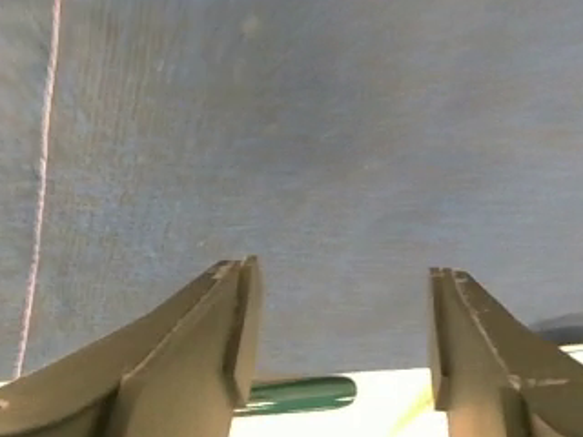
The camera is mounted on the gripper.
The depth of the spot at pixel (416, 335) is 12.4 inches.
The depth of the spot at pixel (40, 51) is 8.2 inches.
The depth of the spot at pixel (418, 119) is 9.9 inches.
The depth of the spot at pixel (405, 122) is 9.9 inches.
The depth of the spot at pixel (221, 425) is 5.2 inches.
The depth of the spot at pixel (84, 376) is 3.6 inches.
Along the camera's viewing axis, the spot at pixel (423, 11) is 9.0 inches out.
